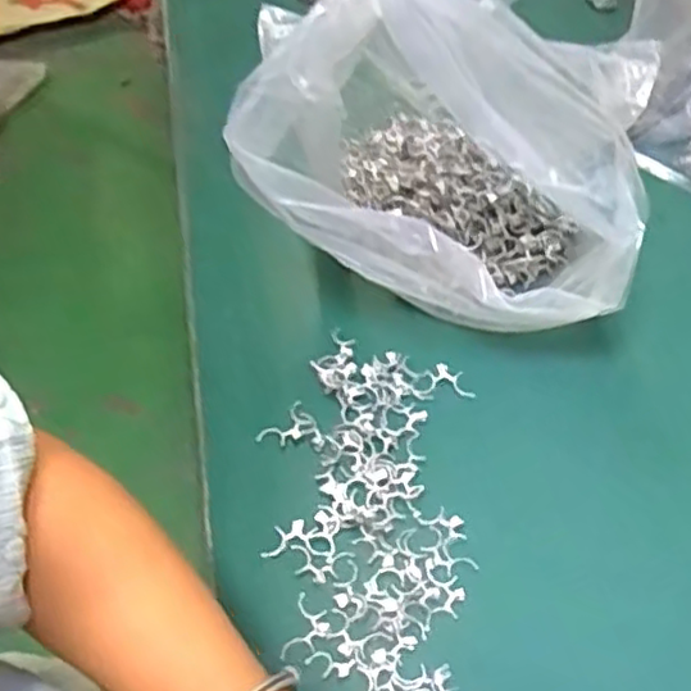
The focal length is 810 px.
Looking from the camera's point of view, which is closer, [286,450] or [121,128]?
[286,450]

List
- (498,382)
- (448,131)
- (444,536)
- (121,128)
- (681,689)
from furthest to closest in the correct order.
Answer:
(121,128) > (448,131) > (498,382) > (444,536) > (681,689)

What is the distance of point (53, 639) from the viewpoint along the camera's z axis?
0.32 metres

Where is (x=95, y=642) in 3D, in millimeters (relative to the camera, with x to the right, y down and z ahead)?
(-96, 115, 318)

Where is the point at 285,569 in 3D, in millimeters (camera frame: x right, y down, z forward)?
(-31, 118, 423)

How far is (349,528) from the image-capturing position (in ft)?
1.43

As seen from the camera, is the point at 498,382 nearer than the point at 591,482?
No

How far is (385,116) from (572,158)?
0.21m

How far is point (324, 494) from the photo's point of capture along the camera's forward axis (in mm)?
447

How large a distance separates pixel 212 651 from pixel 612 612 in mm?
204

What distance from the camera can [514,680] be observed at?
0.38 m

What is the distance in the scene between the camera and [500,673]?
38.3cm

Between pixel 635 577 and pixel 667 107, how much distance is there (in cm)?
35.4

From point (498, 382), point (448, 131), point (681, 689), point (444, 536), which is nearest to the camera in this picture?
point (681, 689)

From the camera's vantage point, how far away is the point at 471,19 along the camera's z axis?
0.40m

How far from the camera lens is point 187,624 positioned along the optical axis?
33.2 centimetres

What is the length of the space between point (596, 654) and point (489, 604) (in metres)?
0.06

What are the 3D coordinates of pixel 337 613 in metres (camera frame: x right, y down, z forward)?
(-0.004, 0.137, 0.405)

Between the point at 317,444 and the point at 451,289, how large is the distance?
0.383 feet

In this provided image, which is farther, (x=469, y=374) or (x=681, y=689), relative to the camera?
(x=469, y=374)

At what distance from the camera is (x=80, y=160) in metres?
1.69

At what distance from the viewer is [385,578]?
1.361 feet

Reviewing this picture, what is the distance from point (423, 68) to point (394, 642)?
0.912 ft
